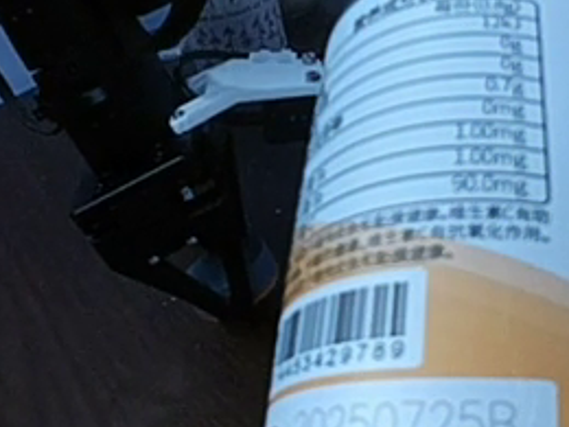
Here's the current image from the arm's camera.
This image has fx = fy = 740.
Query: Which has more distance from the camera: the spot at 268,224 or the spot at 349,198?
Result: spot at 268,224
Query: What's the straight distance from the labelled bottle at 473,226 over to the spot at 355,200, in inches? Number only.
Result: 0.6
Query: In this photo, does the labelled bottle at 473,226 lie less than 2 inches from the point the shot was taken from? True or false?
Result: False
